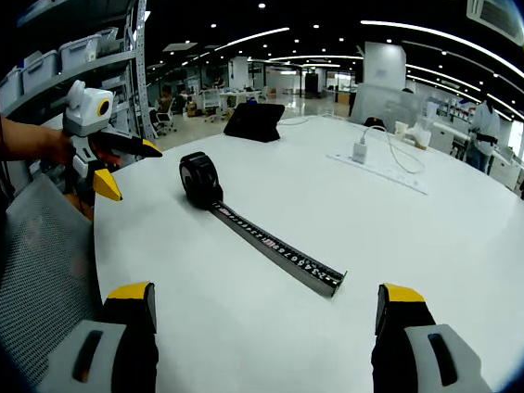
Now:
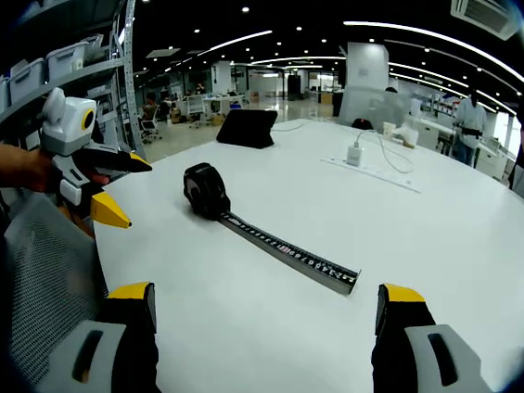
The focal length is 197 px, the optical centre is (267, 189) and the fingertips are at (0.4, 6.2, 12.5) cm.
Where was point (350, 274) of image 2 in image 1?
[334, 276]
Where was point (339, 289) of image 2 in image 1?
[321, 291]
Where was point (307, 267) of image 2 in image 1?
[290, 263]
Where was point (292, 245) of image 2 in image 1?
[277, 238]
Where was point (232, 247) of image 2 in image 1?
[220, 237]
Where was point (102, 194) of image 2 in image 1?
[103, 170]
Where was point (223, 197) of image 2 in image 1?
[215, 187]
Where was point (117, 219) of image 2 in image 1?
[110, 192]
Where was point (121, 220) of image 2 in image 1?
[114, 193]
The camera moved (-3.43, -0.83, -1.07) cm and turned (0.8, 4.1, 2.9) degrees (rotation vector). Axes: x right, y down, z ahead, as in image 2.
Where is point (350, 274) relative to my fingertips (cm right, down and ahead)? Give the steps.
In image 1: (334, 276)
Lens distortion: too large to triangulate
Depth by eye ≈ 20.3 cm
Right of the camera ≈ 9.9 cm
Down from the camera ≈ 10.1 cm
From the fingertips = (right, down, depth) - fingertips = (9.9, 10.1, 20.3) - (0.4, 6.2, 12.5) = (9.5, 3.9, 7.8) cm
Between the fingers? no
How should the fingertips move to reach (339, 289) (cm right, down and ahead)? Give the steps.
In image 1: (321, 291)
Lens distortion: too large to triangulate
Depth by eye ≈ 20.0 cm
Right of the camera ≈ 8.6 cm
Down from the camera ≈ 11.8 cm
From the fingertips = (right, down, depth) - fingertips = (8.6, 11.8, 20.0) - (0.4, 6.2, 12.5) = (8.2, 5.6, 7.5) cm
Between the fingers? no
